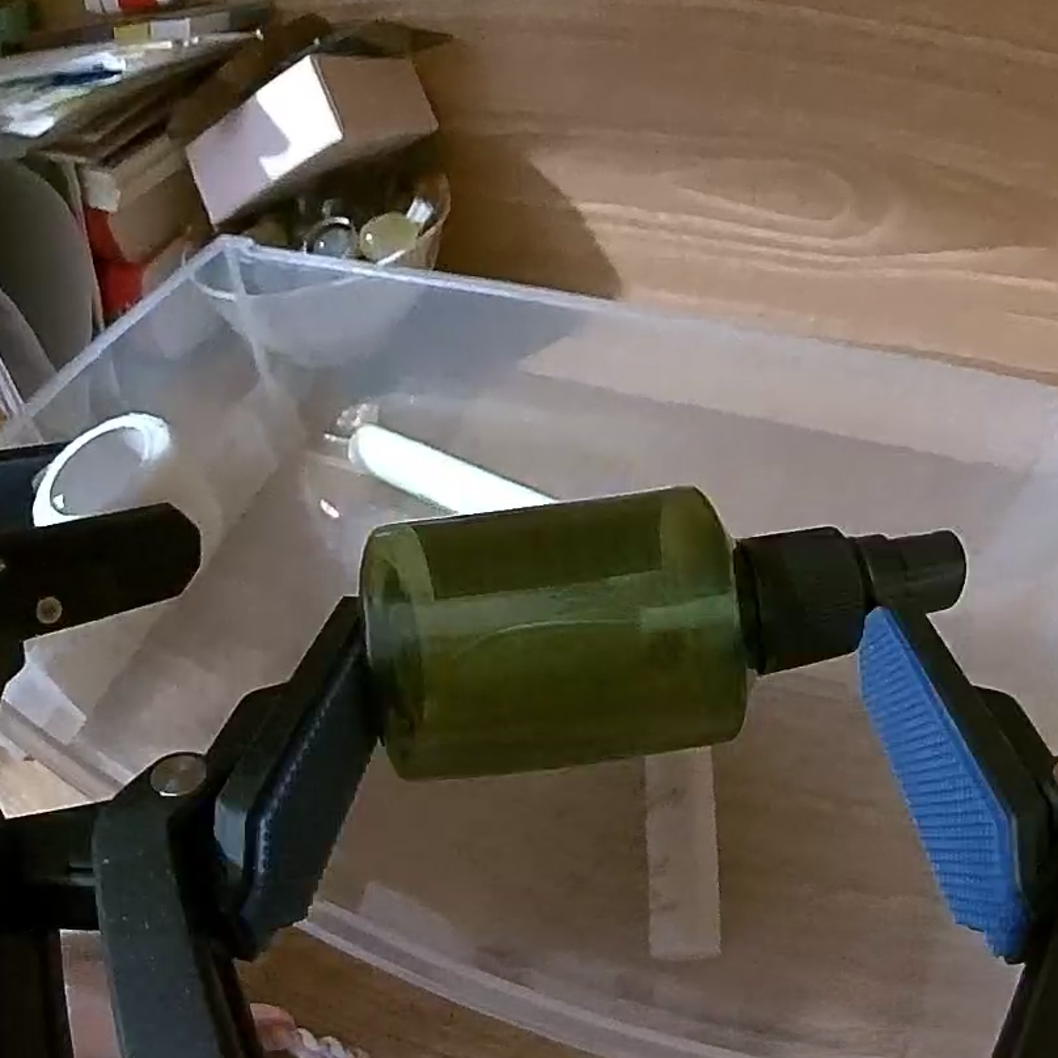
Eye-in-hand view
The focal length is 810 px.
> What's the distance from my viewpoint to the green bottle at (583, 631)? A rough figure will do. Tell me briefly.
Looks like 4 inches.
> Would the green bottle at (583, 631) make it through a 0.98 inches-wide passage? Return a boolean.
False
